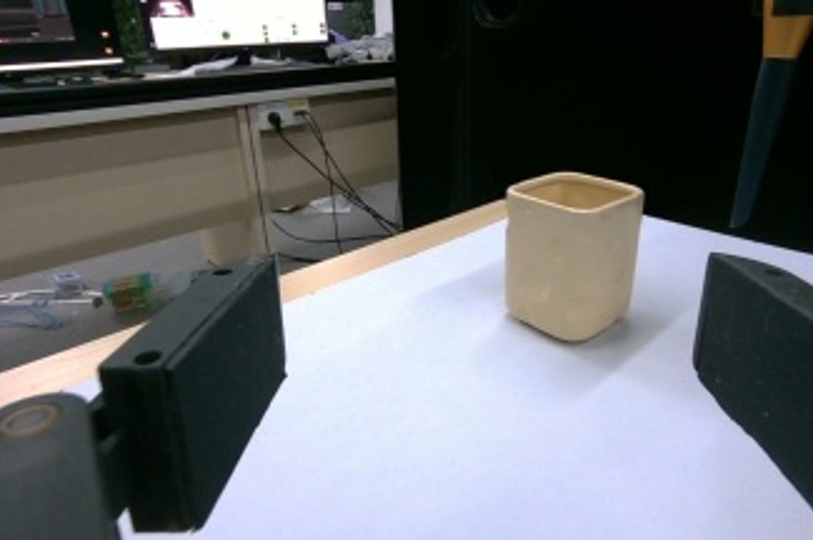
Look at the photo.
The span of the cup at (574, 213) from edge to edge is 98 millimetres.
